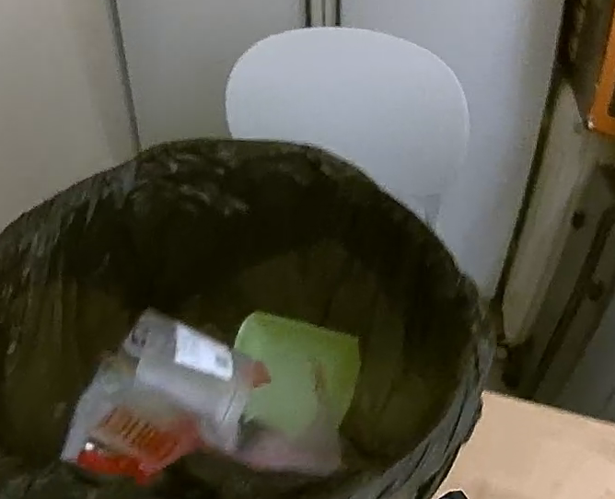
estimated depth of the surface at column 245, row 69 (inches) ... 36.2
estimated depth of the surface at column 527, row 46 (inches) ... 42.8
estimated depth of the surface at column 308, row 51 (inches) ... 35.6
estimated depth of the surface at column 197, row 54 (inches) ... 50.5
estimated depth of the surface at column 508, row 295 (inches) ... 55.3
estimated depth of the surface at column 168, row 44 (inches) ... 50.3
